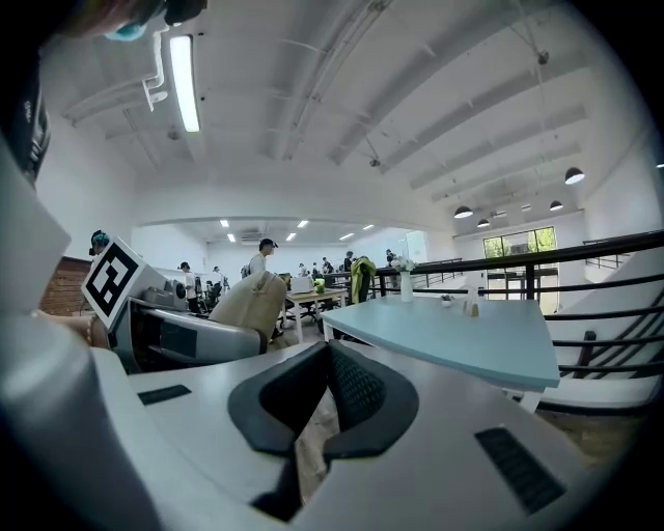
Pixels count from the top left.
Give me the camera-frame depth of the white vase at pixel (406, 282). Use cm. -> 112 cm
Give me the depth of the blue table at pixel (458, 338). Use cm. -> 46 cm
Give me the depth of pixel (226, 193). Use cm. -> 233 cm
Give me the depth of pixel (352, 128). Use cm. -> 241 cm
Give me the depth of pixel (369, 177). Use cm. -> 392 cm
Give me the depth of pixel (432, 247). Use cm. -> 514 cm
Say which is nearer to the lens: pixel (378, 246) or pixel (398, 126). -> pixel (398, 126)
